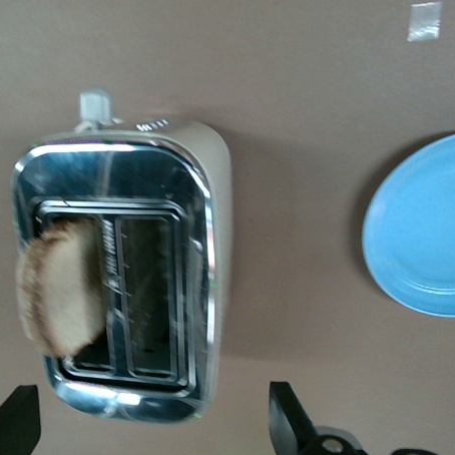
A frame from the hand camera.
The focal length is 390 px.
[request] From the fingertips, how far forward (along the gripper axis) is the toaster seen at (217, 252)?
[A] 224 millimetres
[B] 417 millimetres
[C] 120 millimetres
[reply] C
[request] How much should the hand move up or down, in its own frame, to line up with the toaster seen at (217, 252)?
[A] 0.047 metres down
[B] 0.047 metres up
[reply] B
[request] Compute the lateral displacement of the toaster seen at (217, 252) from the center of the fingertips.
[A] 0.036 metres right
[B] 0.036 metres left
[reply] A
